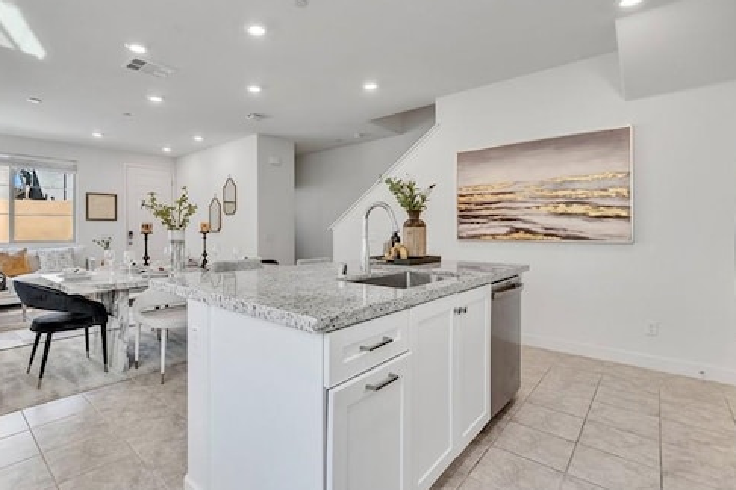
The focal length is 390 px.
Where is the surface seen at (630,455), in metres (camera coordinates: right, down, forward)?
(1.28, 1.04, 2.16)

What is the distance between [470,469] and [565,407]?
104 centimetres

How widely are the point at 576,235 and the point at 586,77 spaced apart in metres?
1.38

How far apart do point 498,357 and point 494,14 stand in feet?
7.54

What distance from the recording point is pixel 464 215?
4269 millimetres

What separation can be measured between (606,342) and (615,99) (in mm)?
2069

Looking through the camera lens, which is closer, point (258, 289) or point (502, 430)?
point (258, 289)

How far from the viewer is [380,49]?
3.24m

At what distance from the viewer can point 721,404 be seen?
9.27 feet

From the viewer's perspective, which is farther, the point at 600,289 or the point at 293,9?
the point at 600,289

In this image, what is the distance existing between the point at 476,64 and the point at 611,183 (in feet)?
5.03

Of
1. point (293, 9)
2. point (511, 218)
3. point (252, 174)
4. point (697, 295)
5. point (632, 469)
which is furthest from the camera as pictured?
point (252, 174)

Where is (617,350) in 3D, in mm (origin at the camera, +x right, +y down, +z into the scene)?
(2051, 873, 3596)

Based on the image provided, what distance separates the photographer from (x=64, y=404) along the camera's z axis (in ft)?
7.69

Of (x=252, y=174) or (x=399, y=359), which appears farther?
(x=252, y=174)

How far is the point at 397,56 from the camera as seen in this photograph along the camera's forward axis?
11.1 ft

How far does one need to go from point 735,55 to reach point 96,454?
4692 mm

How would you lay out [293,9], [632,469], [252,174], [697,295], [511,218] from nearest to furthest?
[632,469] < [293,9] < [697,295] < [511,218] < [252,174]

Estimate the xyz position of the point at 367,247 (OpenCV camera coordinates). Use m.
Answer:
(-0.02, 0.01, 2.09)

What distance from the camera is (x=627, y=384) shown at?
3.10m

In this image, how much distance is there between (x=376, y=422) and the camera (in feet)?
4.21

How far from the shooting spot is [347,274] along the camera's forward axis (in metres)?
2.01

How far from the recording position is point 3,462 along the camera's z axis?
1.75 meters
